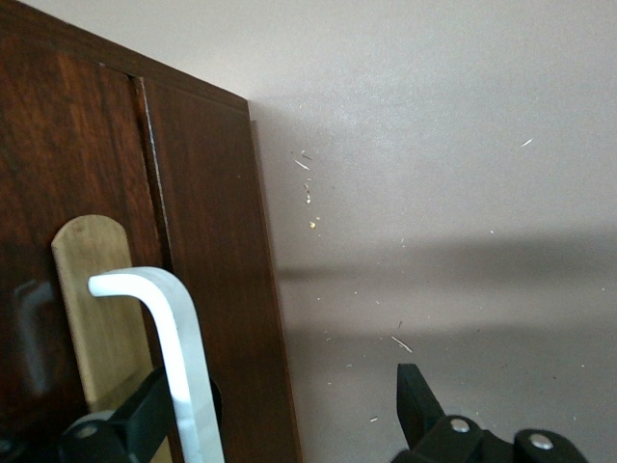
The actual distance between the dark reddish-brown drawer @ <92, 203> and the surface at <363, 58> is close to 0.186 metres.
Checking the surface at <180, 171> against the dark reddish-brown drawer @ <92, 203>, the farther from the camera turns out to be the surface at <180, 171>.
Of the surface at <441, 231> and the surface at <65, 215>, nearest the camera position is the surface at <65, 215>.
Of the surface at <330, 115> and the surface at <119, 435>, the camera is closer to the surface at <119, 435>.
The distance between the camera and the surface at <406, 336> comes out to 0.259 metres.
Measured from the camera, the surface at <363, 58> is 0.241 metres away.
